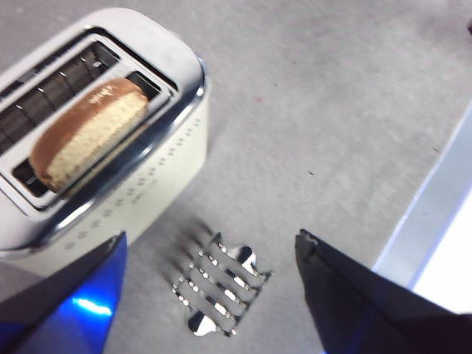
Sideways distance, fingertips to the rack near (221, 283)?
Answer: 0.012 metres to the right
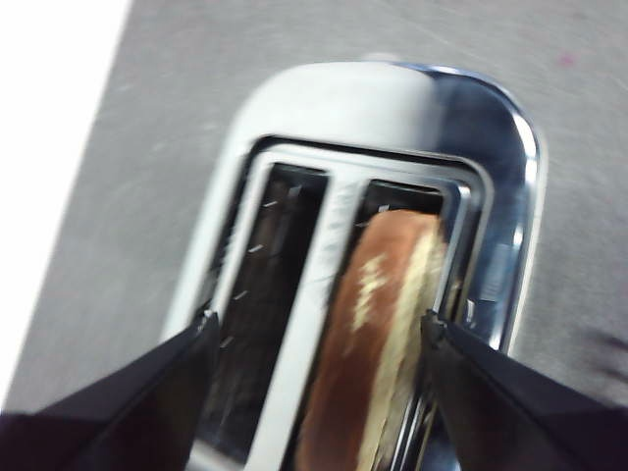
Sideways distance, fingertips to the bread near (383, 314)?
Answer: 0.022 metres to the right
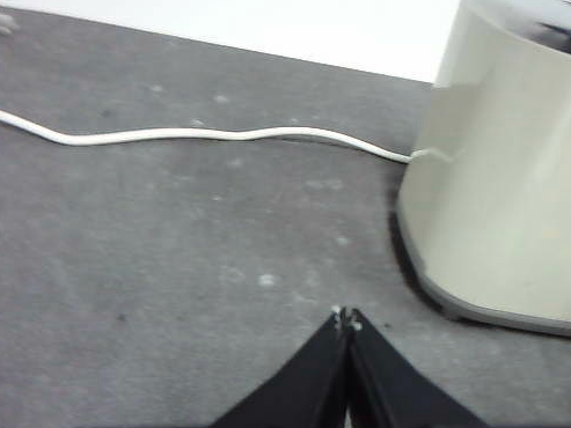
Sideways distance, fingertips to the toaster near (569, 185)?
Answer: 0.109 metres to the right
